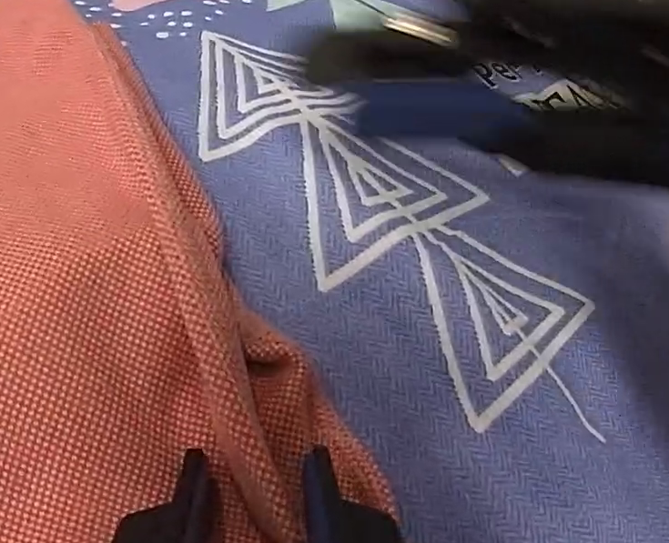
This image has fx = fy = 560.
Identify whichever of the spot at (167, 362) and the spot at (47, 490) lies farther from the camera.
the spot at (167, 362)
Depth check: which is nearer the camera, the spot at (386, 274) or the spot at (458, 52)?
the spot at (458, 52)
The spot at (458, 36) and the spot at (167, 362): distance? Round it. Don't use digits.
ten centimetres
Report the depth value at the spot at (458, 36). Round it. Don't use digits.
twelve centimetres
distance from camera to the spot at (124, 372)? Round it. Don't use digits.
eleven centimetres
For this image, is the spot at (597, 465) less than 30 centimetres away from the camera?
yep
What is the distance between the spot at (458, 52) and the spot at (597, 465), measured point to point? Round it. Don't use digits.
thirteen centimetres
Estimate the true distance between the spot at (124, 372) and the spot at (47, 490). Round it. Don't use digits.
three centimetres
